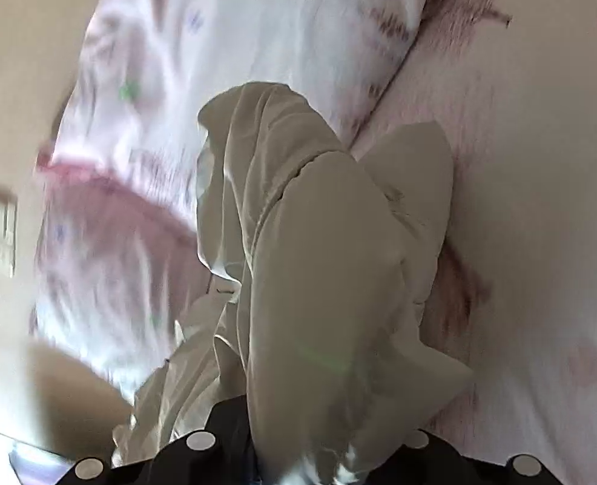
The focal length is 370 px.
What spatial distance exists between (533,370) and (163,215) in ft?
1.602

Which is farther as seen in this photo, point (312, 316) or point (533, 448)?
point (533, 448)

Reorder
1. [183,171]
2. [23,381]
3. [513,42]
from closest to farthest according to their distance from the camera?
1. [513,42]
2. [183,171]
3. [23,381]

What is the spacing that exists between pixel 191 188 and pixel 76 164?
20.1 cm

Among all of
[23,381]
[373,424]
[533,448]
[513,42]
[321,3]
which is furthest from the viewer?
[23,381]

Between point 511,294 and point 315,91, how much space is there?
0.244 m

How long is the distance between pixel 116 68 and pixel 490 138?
34.9 centimetres

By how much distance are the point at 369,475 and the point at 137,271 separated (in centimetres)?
50.5

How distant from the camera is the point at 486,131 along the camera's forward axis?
194 millimetres

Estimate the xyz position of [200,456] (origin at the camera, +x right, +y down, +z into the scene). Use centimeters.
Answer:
(-2.1, 4.4, 6.7)

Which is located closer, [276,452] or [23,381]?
[276,452]

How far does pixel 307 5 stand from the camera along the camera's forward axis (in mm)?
268

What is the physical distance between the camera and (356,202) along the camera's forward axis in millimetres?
87

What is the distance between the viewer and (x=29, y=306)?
2.160 ft

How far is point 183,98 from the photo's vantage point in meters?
0.344

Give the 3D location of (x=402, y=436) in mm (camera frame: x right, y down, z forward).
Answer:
(23, 42, 71)

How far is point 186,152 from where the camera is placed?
38.3 cm

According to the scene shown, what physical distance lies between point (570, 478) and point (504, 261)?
101mm

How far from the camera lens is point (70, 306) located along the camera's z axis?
1.800 feet

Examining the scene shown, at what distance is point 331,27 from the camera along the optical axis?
28.0 centimetres

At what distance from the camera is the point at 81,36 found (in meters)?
0.401

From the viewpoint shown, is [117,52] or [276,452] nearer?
[276,452]

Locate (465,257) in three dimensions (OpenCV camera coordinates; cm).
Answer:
(8.6, 0.6, 18.0)
